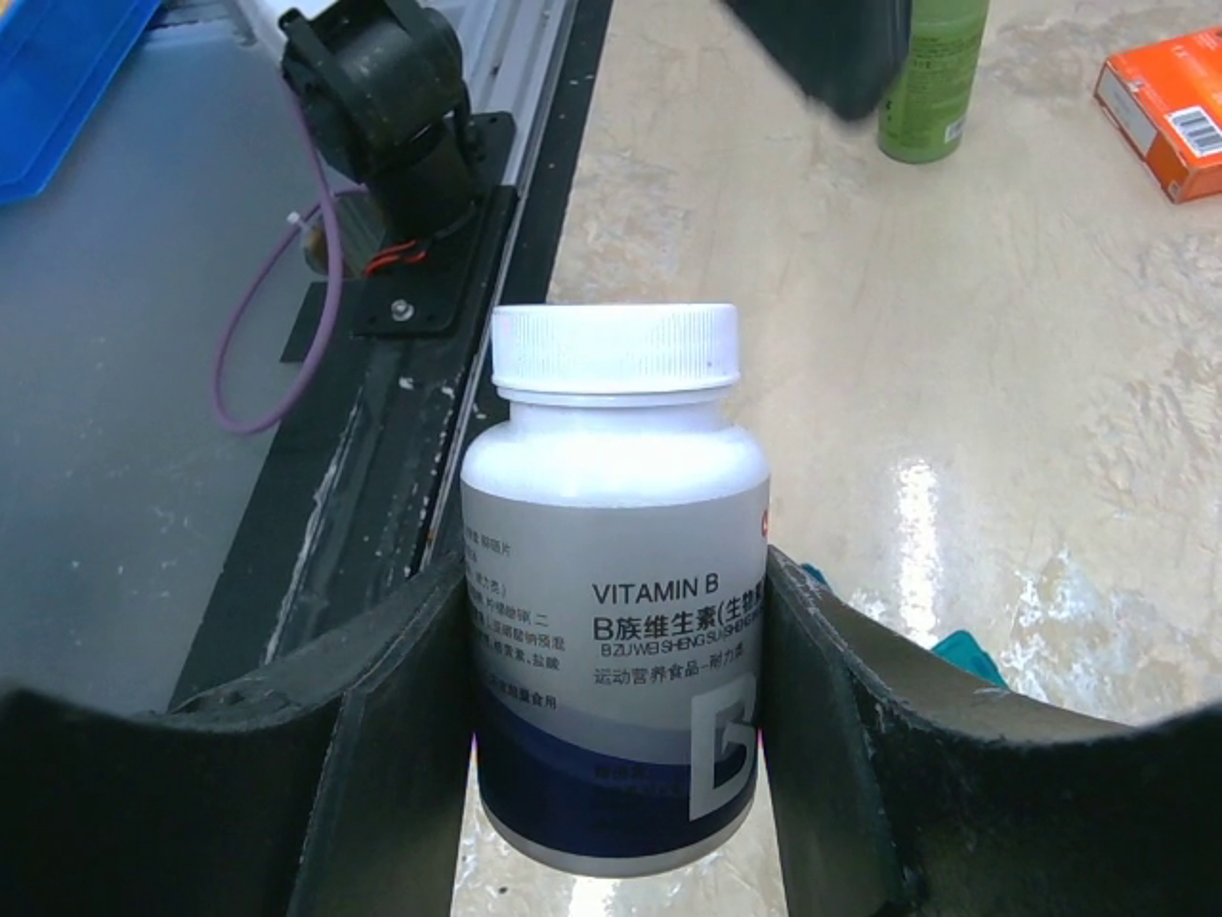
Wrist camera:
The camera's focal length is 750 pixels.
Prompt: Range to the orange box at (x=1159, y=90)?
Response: Approx. 40.5cm

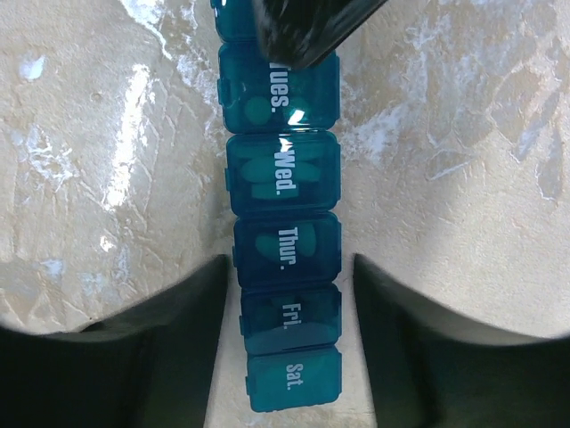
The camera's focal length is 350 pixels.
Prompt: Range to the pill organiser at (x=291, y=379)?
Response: Approx. 14.3cm

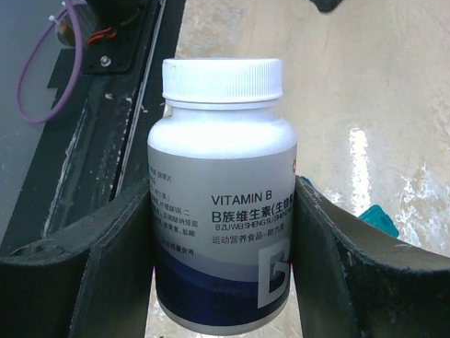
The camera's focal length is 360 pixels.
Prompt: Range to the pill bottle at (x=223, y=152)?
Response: Approx. 10.0cm

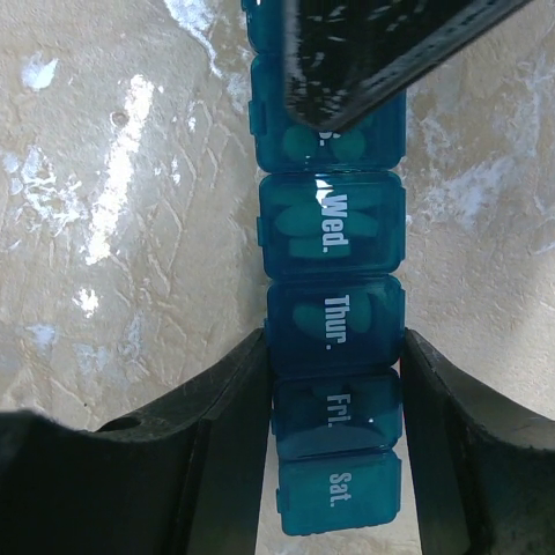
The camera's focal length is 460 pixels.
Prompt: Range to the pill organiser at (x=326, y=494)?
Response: Approx. 14.1cm

